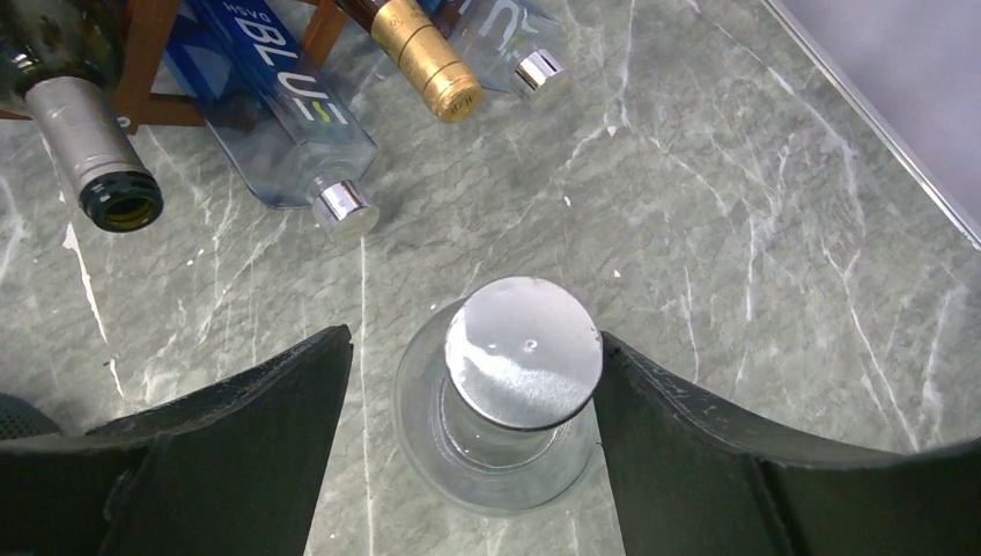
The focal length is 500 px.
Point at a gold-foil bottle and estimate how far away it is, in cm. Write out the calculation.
Location: (422, 52)
Edges: (395, 63), (435, 27)
Apparent span = √((435 − 395)² + (63 − 27)²) = 54 px
Actual span ≈ 2.8 cm
Depth = focal length × actual span ÷ apparent span = 500 × 2.8 ÷ 54 = 25.9 cm
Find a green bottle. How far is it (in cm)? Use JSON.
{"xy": [93, 151], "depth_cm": 20.4}
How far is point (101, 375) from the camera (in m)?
0.333
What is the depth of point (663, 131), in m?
0.402
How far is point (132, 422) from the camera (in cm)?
7.9
